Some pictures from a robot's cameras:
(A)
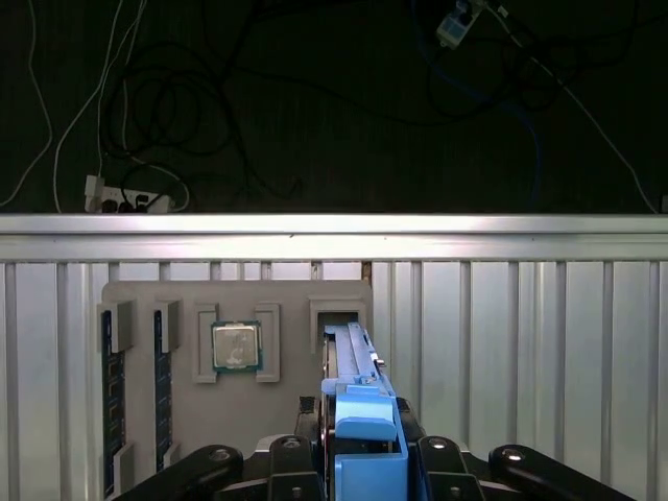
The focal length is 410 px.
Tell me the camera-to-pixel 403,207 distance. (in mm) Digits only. 1163
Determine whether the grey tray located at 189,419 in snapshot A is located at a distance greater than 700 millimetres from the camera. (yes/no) no
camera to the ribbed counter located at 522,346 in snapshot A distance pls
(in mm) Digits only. 337
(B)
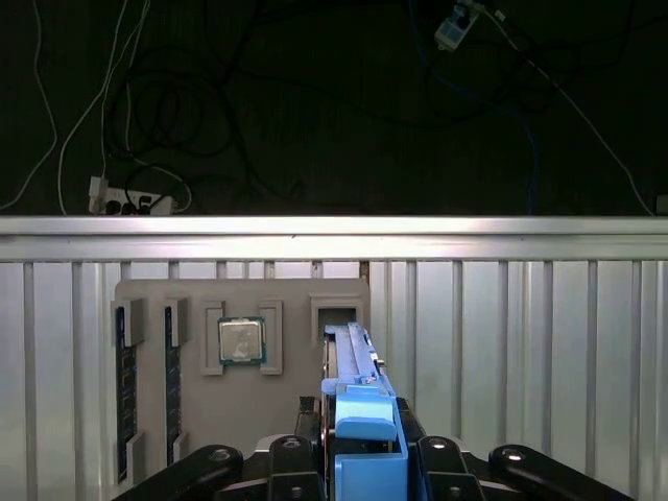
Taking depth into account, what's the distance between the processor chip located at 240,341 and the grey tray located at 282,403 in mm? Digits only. 63
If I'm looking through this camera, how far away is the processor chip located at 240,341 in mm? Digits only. 325
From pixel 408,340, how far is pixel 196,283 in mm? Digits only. 183
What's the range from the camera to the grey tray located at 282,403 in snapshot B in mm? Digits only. 338
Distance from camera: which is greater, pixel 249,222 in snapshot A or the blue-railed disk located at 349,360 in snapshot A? pixel 249,222 in snapshot A
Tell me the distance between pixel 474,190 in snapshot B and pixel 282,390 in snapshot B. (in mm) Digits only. 1024
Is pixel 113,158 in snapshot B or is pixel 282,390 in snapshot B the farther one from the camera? pixel 113,158 in snapshot B
